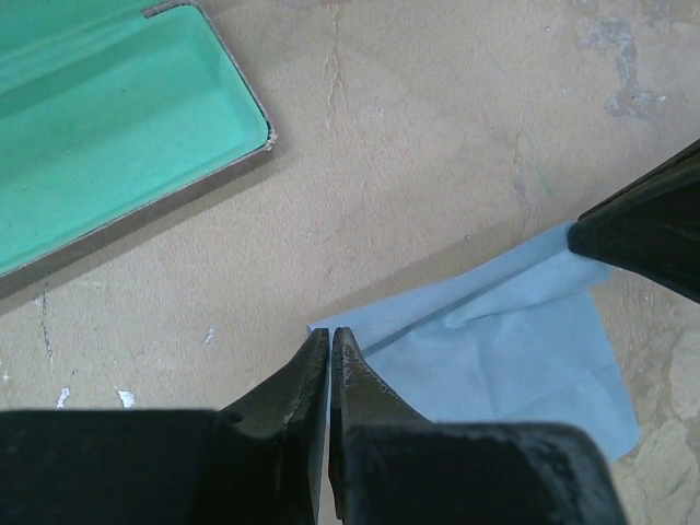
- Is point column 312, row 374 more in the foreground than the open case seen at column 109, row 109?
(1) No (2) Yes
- 2
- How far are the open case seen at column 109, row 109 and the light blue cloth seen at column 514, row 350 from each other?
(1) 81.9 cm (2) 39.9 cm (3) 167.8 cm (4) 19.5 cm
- 4
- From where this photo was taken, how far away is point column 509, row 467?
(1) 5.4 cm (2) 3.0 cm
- 2
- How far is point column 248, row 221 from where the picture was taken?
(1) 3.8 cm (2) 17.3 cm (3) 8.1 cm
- 2
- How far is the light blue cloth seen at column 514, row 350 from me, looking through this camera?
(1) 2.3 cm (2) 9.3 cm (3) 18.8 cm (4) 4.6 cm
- 3
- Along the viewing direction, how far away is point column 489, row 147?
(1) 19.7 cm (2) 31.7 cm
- 1
